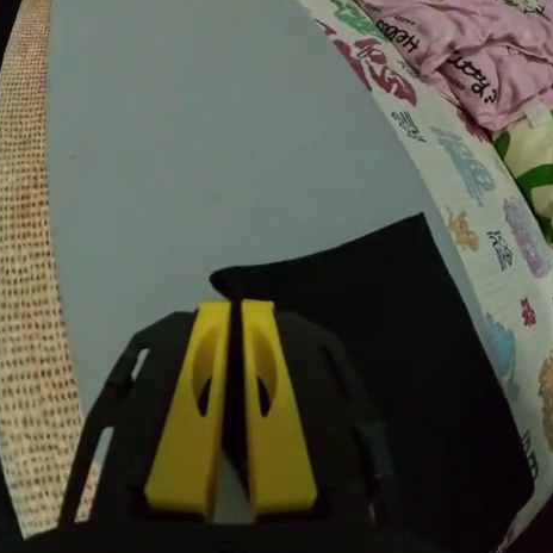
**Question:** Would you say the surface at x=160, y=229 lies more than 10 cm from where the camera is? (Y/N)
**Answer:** Y

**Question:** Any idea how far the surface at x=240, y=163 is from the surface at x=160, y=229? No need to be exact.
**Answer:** 10 cm

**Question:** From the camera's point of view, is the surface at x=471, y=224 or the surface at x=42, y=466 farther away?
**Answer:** the surface at x=471, y=224

